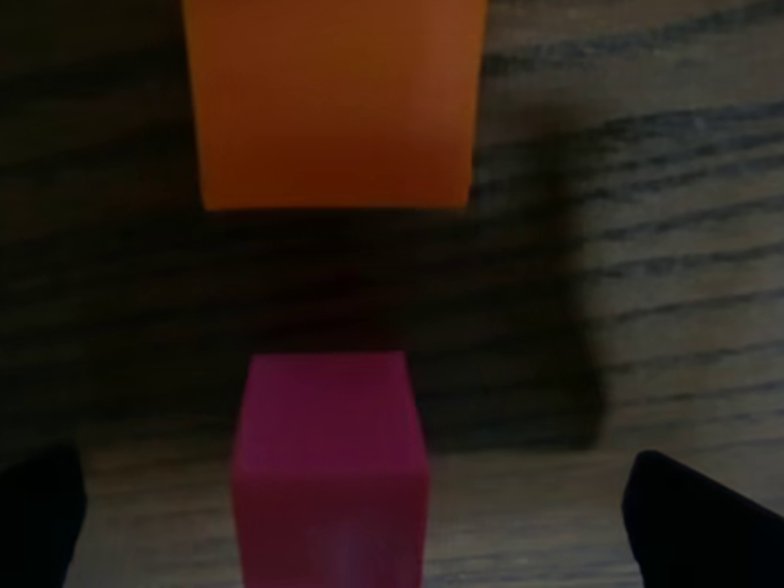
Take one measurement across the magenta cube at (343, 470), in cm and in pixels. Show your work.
Actual size ≈ 2.4 cm
Edges: (233, 470), (428, 470)
Size in the image = 428 − 233 = 195 px
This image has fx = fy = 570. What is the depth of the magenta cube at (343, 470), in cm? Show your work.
Distance from the camera = focal length × actual size / size in the image = 570 × 2.4 / 195 = 7.0 cm
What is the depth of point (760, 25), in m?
0.07
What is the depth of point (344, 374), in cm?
8.9
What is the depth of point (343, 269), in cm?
8.8
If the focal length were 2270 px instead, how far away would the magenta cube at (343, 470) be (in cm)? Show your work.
Distance from the camera = focal length × actual size / size in the image = 2270 × 2.4 / 195 = 27.9 cm
